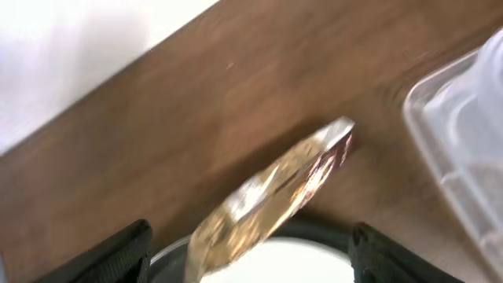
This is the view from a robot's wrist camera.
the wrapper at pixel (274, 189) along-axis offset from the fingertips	8 cm
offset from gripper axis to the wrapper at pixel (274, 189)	2 cm to the right, then 4 cm down
